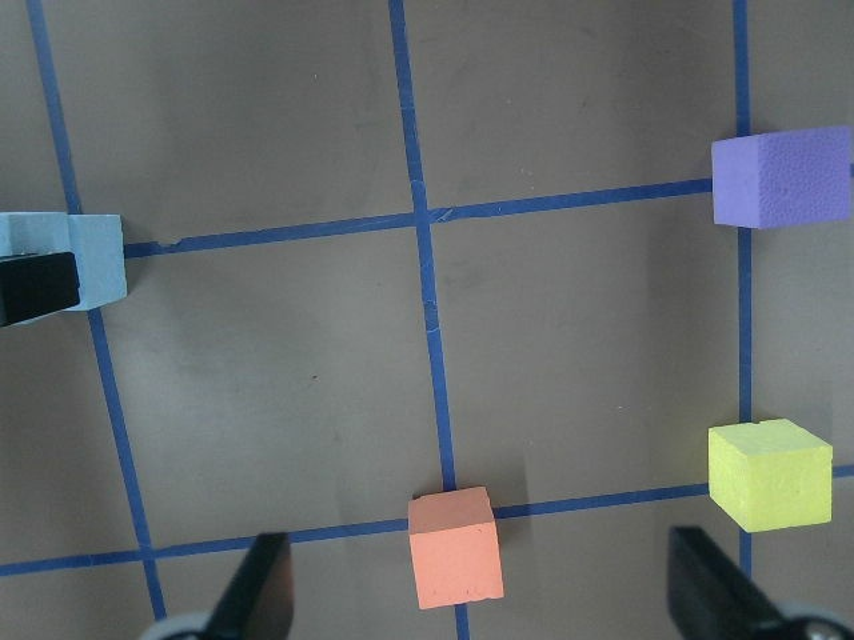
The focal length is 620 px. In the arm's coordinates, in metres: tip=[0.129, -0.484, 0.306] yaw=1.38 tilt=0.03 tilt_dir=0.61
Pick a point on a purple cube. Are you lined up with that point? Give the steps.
Purple cube: pixel (787, 179)
Going straight down, the gripper lands at: (439, 343)
Offset right in the image ≈ 0.221 m
Offset up in the image ≈ 0.111 m
Image right, in the arm's axes = (cos(yaw), sin(yaw)) = (cos(1.38), sin(1.38)) = (0.190, 0.982)
Image up, in the arm's axes = (-sin(yaw), cos(yaw)) = (-0.982, 0.190)
Move = offset right × image right + offset up × image up = 0.221 × (0.190, 0.982) + 0.111 × (-0.982, 0.190) = (-0.067, 0.238) m
Goal = tip + move = (0.129, -0.484) + (-0.067, 0.238) = (0.062, -0.246) m
Length of the move = √((-0.067)² + 0.238²) = 0.247 m
Lined up (within 0.02 m)? 0.247 ≥ 0.02, so no
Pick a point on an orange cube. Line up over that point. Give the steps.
Orange cube: pixel (451, 526)
Going straight down, the gripper lands at: (439, 343)
Offset right in the image ≈ 0.004 m
Offset up in the image ≈ -0.123 m
Image right, in the arm's axes = (cos(yaw), sin(yaw)) = (cos(1.38), sin(1.38)) = (0.190, 0.982)
Image up, in the arm's axes = (-sin(yaw), cos(yaw)) = (-0.982, 0.190)
Move = offset right × image right + offset up × image up = 0.004 × (0.190, 0.982) + (-0.123) × (-0.982, 0.190) = (0.122, -0.019) m
Goal = tip + move = (0.129, -0.484) + (0.122, -0.019) = (0.251, -0.503) m
Length of the move = √(0.122² + (-0.019)²) = 0.123 m
Already lined up (within 0.02 m)? 0.123 ≥ 0.02, so no
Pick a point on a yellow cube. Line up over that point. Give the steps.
Yellow cube: pixel (769, 467)
Going straight down, the gripper lands at: (439, 343)
Offset right in the image ≈ 0.227 m
Offset up in the image ≈ -0.085 m
Image right, in the arm's axes = (cos(yaw), sin(yaw)) = (cos(1.38), sin(1.38)) = (0.190, 0.982)
Image up, in the arm's axes = (-sin(yaw), cos(yaw)) = (-0.982, 0.190)
Move = offset right × image right + offset up × image up = 0.227 × (0.190, 0.982) + (-0.085) × (-0.982, 0.190) = (0.127, 0.207) m
Goal = tip + move = (0.129, -0.484) + (0.127, 0.207) = (0.256, -0.277) m
Length of the move = √(0.127² + 0.207²) = 0.243 m
Already lined up (within 0.02 m)? 0.243 ≥ 0.02, so no
